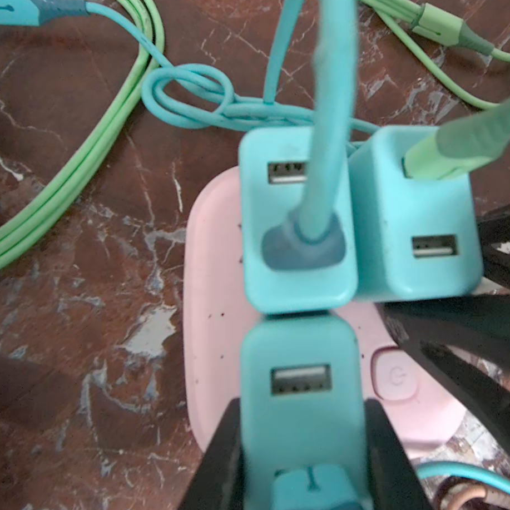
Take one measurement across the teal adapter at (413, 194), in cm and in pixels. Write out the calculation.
Actual span ≈ 3.9 cm
Edge pixels: (410, 126), (420, 299)
Span in pixels = √((420 - 410)² + (299 - 126)²) = 173 px
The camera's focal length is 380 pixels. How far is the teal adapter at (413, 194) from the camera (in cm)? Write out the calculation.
Depth = focal length × actual span / span in pixels = 380 × 3.9 / 173 = 8.6 cm
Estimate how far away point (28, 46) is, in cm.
16.0
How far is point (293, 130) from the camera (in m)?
0.087
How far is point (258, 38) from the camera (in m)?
0.177
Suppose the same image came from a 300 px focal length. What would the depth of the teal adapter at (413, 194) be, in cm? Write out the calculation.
Depth = focal length × actual span / span in pixels = 300 × 3.9 / 173 = 6.8 cm
